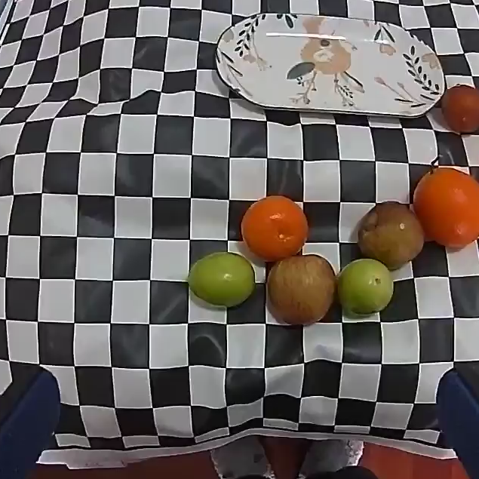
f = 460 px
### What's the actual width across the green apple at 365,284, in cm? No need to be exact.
5 centimetres

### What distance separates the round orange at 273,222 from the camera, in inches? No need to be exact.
17 inches

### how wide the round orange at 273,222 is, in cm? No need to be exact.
6 centimetres

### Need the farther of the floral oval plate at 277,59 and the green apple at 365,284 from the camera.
the floral oval plate

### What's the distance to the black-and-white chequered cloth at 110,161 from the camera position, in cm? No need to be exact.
45 centimetres

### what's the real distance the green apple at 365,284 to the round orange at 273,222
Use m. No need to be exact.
0.10 metres

